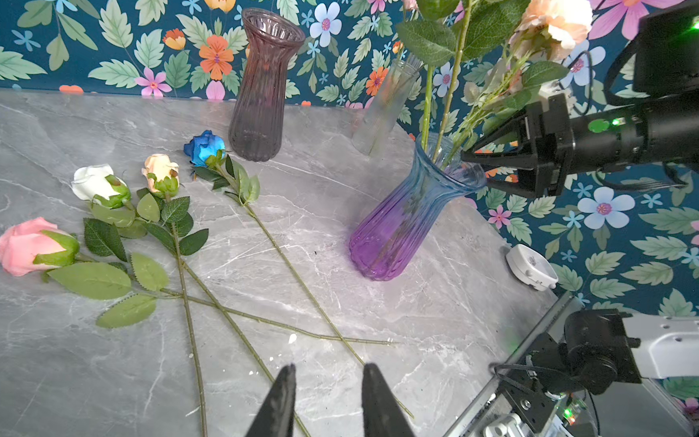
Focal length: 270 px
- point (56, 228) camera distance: 10.8 inches
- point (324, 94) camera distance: 31.2 inches
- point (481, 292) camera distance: 22.1 inches
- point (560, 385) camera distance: 16.2 inches
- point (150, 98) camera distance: 21.1 inches
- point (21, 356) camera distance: 8.9 inches
